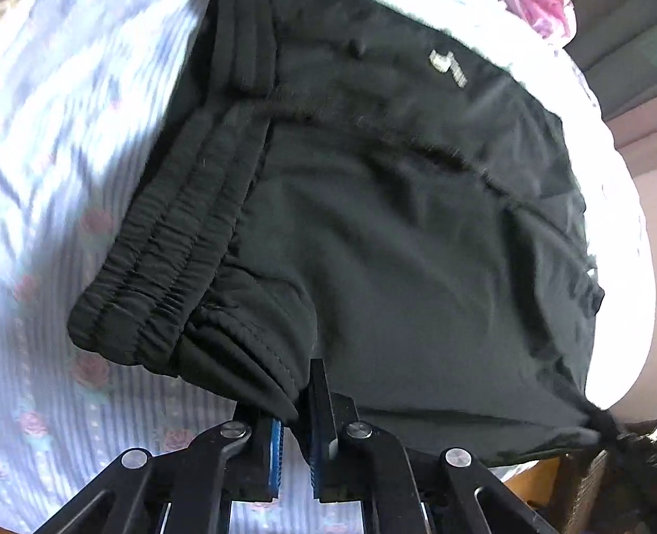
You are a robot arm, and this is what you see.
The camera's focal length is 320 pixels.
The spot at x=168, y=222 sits 122 mm from the camera.
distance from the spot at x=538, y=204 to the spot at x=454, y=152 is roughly 127 mm
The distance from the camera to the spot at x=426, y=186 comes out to 206 mm.
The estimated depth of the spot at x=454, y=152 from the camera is 232 mm.
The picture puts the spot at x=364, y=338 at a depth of 170 mm.
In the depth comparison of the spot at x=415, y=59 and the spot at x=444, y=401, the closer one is the spot at x=444, y=401.
